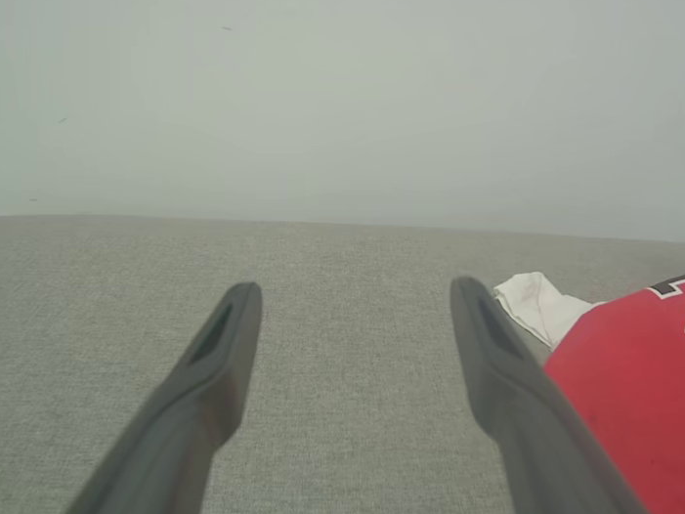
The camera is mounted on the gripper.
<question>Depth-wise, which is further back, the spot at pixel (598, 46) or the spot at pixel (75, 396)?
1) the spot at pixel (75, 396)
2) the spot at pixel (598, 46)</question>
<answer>2</answer>
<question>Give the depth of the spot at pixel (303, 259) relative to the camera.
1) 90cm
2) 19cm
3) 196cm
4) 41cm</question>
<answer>4</answer>
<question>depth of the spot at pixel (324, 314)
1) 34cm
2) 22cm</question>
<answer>1</answer>
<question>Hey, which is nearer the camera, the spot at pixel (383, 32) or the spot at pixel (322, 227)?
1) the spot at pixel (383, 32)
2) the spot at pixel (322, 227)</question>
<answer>2</answer>
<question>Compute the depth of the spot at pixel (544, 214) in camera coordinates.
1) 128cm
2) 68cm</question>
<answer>2</answer>
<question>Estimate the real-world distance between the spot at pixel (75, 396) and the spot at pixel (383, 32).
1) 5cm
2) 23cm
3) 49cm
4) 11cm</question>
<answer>3</answer>
